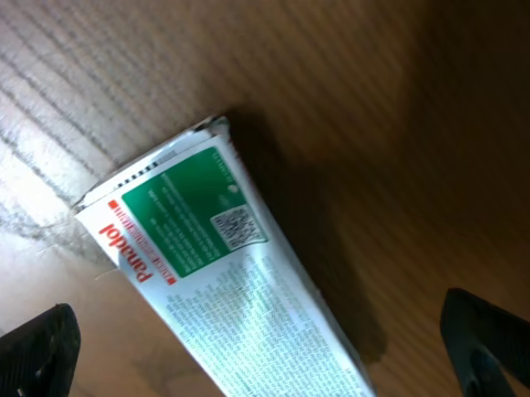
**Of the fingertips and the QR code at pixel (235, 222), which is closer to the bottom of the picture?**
The fingertips are nearer the bottom of the picture than the QR code at pixel (235, 222).

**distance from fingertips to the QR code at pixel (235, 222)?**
3.1 cm, roughly.

